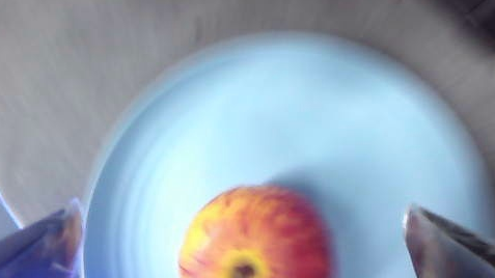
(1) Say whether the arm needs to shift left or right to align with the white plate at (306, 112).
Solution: Right
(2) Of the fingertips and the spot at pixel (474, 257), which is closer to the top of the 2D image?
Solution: The fingertips
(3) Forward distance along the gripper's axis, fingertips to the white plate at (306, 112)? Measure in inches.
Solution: 4.7 inches
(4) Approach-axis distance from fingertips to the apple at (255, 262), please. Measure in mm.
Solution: 32 millimetres
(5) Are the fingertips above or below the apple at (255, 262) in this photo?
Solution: Above
